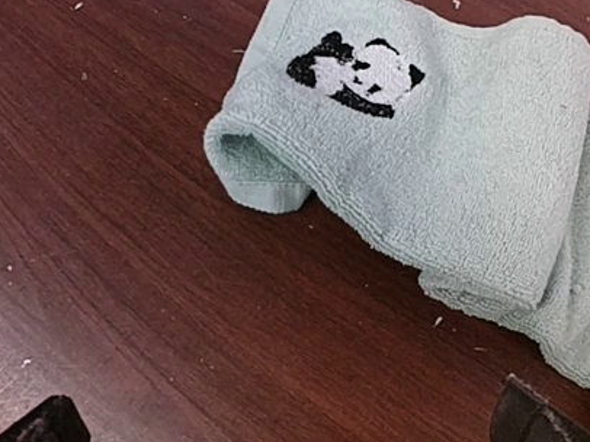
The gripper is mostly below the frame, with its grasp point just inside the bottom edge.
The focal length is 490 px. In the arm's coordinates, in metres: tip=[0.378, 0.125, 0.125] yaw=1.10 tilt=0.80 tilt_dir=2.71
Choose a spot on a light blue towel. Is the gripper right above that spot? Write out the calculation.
Light blue towel: pixel (436, 133)
Going straight down, the gripper lands at: (302, 392)
Error right in the image ≈ 0.064 m
Error up in the image ≈ 0.110 m
Image right, in the arm's axes = (cos(yaw), sin(yaw)) = (cos(1.10), sin(1.10)) = (0.454, 0.891)
Image up, in the arm's axes = (-sin(yaw), cos(yaw)) = (-0.891, 0.454)
Move = error right × image right + error up × image up = 0.064 × (0.454, 0.891) + 0.110 × (-0.891, 0.454) = (-0.069, 0.107) m
Goal = tip + move = (0.378, 0.125) + (-0.069, 0.107) = (0.309, 0.232) m
Length of the move = √((-0.069)² + 0.107²) = 0.127 m
Lined up (within 0.02 m)? 0.127 ≥ 0.02, so no
